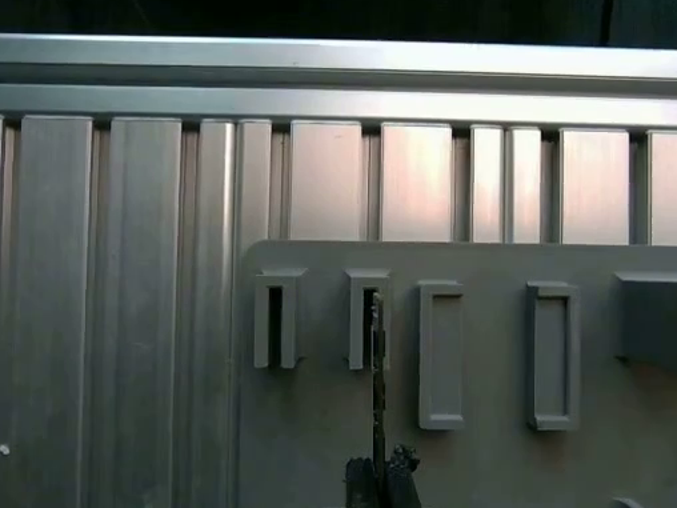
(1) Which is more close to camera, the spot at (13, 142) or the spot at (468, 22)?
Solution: The spot at (13, 142).
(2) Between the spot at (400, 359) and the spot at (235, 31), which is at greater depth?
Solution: The spot at (235, 31).
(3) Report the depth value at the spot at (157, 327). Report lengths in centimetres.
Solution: 23 centimeters.
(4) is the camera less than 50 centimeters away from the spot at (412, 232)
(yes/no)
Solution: Yes.
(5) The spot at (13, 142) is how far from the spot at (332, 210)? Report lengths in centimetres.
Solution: 14 centimeters.
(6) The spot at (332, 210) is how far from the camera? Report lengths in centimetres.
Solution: 23 centimeters.
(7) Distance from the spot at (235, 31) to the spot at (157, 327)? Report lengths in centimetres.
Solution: 94 centimeters.
